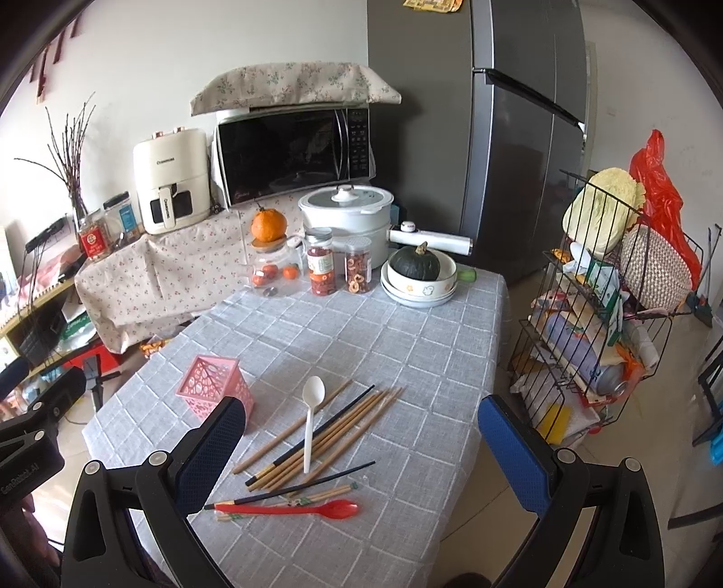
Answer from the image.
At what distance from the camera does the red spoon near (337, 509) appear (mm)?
Approximately 282 mm.
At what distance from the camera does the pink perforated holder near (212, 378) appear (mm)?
Approximately 381 mm.
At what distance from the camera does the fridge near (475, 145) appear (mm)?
Approximately 614 mm.
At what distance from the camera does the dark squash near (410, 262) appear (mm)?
Approximately 541 mm.
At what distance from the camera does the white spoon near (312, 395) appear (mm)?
Approximately 411 mm.
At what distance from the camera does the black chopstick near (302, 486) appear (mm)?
Approximately 302 mm.
